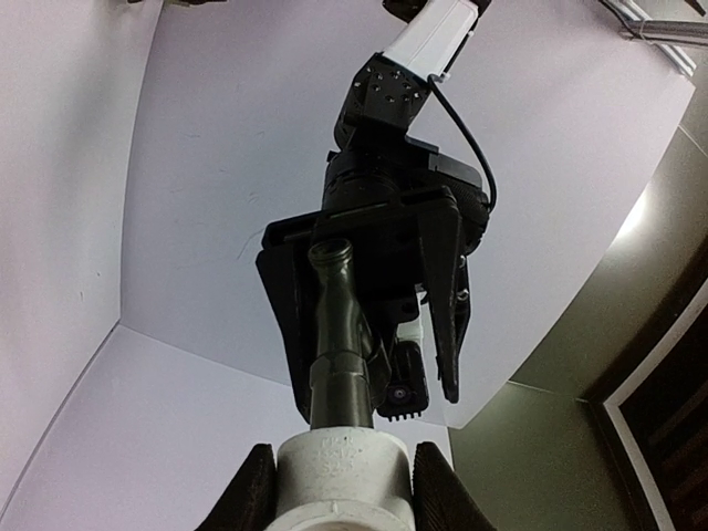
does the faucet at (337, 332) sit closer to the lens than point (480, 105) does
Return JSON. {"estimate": true}
